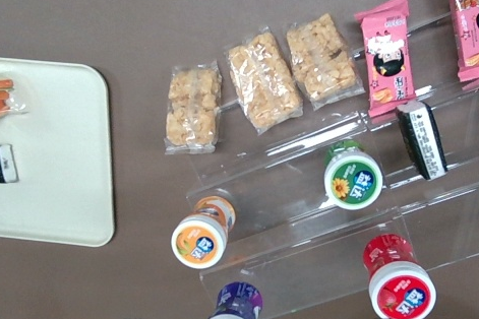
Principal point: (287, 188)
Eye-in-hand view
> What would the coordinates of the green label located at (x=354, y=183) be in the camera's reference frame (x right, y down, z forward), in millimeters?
64, -5, 374
